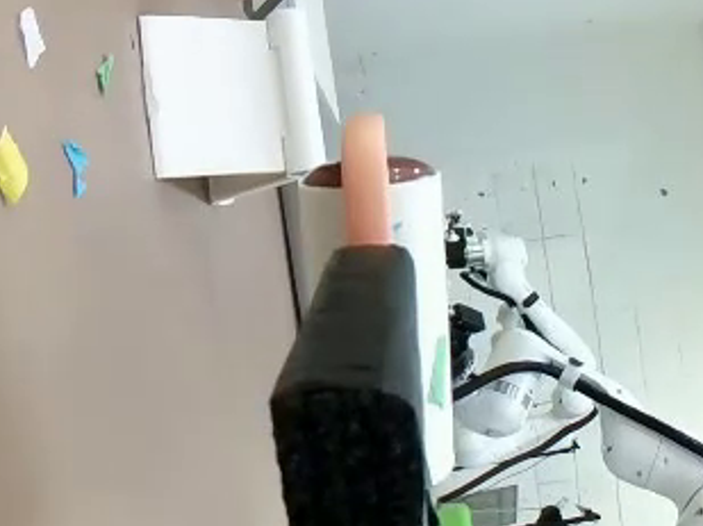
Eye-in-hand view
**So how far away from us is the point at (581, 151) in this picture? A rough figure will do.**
Roughly 405 cm.

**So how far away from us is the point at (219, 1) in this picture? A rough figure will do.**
Roughly 73 cm.

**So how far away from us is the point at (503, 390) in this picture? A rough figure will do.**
Roughly 124 cm.

